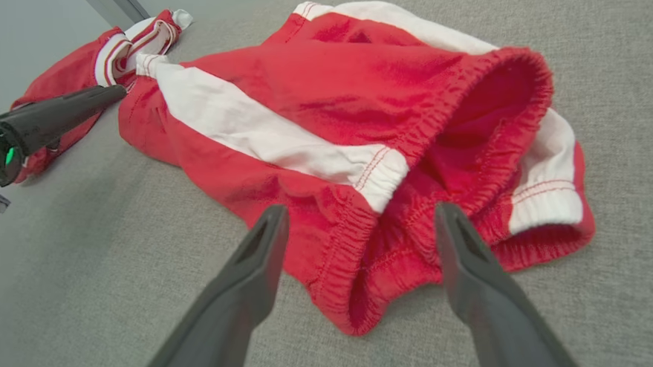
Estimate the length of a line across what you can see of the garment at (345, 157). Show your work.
Real size ≈ 17.7 cm
Opposite edges: (225, 205), (550, 78)
Size in pixels = √((550 − 225)² + (205 − 78)²) = 349 px
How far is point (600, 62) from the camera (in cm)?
18.2
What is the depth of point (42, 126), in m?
0.29
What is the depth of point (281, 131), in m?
0.20
